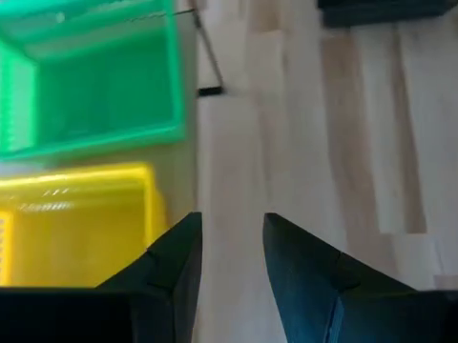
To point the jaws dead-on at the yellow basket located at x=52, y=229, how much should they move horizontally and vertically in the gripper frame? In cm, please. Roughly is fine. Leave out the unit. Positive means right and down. (-13, 6)
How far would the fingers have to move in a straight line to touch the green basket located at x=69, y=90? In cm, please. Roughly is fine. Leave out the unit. 21
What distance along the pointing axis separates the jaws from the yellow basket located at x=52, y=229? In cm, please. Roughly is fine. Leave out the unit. 11
